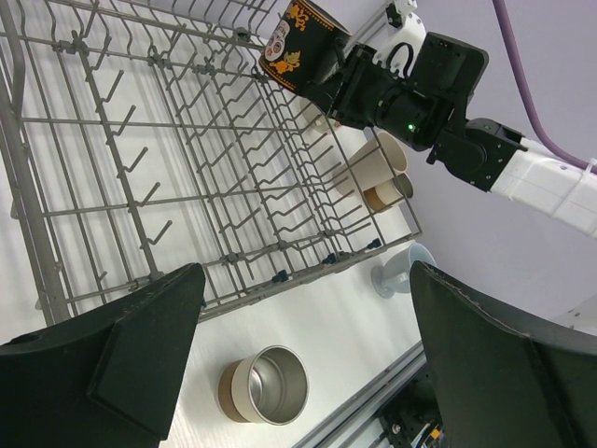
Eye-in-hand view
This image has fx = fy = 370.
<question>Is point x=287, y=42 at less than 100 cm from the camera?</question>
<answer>yes</answer>
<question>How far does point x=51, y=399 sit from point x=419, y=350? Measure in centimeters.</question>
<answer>70.5 cm</answer>
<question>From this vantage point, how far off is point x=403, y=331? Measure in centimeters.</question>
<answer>67.6 cm</answer>
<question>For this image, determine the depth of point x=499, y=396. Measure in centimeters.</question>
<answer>7.9 cm</answer>
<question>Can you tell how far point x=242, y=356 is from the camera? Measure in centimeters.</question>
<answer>45.2 cm</answer>
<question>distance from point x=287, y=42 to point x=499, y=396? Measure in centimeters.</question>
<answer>52.9 cm</answer>
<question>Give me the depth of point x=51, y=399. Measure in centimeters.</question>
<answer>6.3 cm</answer>
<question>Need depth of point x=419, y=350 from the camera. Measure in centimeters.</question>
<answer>68.3 cm</answer>
